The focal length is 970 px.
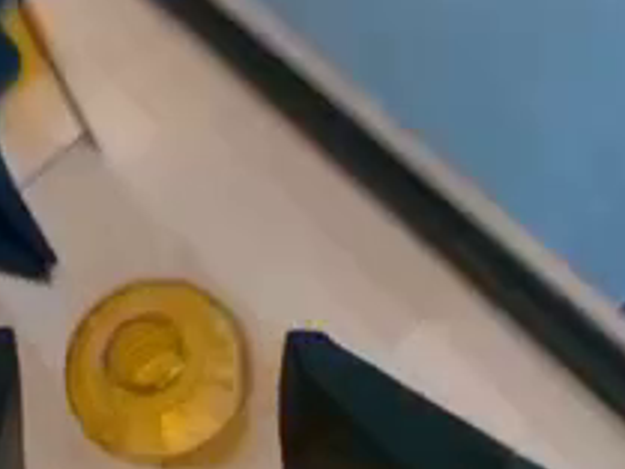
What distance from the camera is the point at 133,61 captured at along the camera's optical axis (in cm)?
55.9

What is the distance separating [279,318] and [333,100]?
0.12m

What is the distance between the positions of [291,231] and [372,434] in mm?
432

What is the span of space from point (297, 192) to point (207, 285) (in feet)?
0.28

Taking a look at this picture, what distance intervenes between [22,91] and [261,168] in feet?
0.51

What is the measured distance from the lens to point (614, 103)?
1.47m

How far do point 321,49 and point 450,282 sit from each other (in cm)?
107.2

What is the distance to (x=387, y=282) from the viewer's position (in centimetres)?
50.2

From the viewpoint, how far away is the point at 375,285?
0.50 metres

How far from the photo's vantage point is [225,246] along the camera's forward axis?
20.19 inches

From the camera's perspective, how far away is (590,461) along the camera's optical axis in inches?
18.44

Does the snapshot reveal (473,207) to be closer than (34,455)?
No

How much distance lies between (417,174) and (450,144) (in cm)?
95.0

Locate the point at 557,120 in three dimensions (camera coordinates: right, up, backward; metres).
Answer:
(0.323, 0.157, -1.459)

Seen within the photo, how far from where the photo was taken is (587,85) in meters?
1.48

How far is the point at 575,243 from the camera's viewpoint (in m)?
1.39

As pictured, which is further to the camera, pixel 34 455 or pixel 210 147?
pixel 210 147

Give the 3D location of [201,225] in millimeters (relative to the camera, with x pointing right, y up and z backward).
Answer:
(-60, 5, -517)

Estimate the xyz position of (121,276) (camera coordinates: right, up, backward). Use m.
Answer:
(-0.093, -0.020, -0.464)

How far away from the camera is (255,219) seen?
1.698ft
